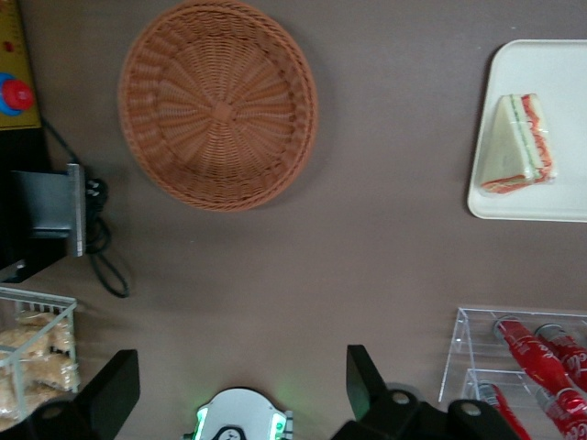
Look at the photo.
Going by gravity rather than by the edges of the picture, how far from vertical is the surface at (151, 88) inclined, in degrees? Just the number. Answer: 43
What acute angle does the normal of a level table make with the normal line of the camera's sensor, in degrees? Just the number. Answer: 19
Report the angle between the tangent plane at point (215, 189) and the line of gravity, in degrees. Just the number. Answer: 44
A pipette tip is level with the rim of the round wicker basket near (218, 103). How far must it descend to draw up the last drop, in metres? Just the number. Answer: 0.047
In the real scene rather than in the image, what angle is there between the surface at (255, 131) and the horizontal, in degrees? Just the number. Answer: 3
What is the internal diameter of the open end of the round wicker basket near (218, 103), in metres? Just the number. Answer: 0.276
